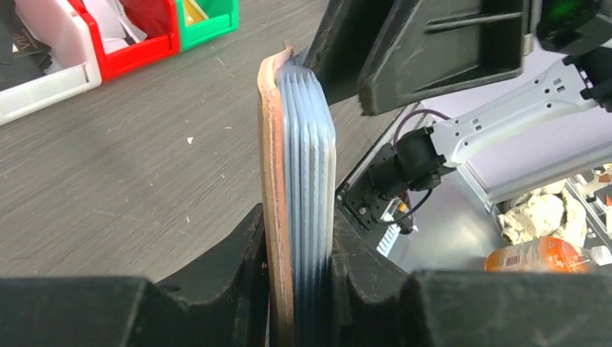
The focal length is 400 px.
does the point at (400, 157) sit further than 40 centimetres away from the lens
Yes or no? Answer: Yes.
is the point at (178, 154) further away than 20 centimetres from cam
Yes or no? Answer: Yes.
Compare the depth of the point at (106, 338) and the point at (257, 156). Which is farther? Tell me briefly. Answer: The point at (257, 156).
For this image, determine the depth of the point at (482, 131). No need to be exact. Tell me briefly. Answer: The camera is 54 centimetres from the point at (482, 131).
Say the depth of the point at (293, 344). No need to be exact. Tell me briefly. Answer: Maybe 9 centimetres.
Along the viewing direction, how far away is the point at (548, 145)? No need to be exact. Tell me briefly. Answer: It's about 82 centimetres away.
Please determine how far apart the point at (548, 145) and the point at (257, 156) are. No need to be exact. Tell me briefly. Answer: The distance is about 63 centimetres.
